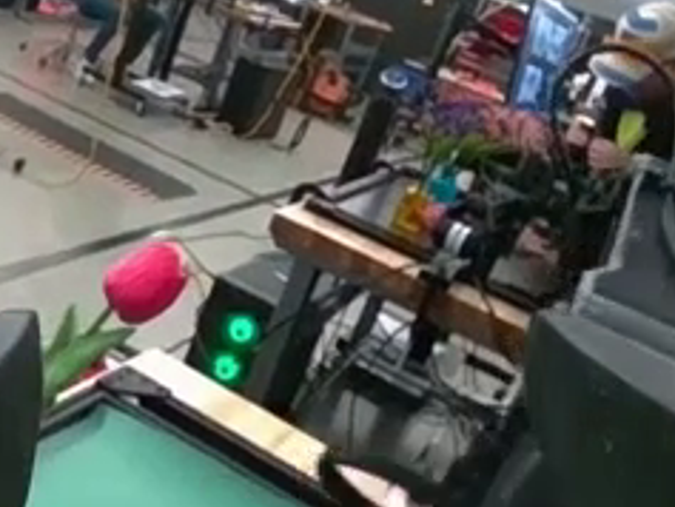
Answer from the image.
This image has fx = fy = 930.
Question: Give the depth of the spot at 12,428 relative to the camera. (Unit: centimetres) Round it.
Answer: 9 cm.

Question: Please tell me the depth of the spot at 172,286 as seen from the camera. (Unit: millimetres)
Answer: 497 mm.

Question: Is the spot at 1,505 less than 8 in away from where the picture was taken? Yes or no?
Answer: Yes.

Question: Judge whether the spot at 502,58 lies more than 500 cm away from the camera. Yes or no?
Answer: No.

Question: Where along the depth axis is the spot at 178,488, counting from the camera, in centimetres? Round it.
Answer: 85 cm.

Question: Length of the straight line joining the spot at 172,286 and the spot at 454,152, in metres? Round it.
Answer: 1.93 m.

